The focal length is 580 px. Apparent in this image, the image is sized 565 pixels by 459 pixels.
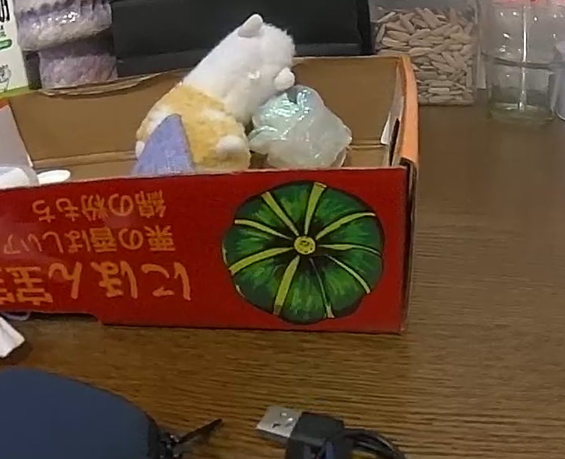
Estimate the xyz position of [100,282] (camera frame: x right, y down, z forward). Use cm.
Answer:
(-7.6, 2.0, 23.3)

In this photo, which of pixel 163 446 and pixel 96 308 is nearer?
pixel 163 446

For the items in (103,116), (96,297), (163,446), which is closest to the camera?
(163,446)

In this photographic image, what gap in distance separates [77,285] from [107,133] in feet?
0.804

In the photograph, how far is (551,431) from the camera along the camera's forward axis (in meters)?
0.168

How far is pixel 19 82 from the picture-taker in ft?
2.142

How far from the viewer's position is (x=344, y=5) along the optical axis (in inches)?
19.95

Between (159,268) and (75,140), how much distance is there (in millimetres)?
281

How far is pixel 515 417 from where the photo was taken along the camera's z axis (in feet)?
0.579

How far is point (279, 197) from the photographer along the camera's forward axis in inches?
7.89

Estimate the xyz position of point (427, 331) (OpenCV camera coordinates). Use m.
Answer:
(0.058, 0.040, 0.224)

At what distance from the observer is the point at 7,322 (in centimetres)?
23.2

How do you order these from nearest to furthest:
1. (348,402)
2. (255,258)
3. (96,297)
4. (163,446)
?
1. (163,446)
2. (348,402)
3. (255,258)
4. (96,297)

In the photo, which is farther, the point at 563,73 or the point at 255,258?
the point at 563,73

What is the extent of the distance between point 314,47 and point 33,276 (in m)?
0.378

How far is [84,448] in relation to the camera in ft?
0.478

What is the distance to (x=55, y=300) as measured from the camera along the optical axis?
243 mm

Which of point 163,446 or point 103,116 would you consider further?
point 103,116

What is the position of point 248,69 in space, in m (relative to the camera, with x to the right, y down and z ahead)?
(-0.021, -0.099, 0.349)

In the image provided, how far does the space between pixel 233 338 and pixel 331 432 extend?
107 millimetres

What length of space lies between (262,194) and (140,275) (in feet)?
0.208

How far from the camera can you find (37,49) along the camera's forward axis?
1.949 feet

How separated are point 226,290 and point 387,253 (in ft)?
0.211
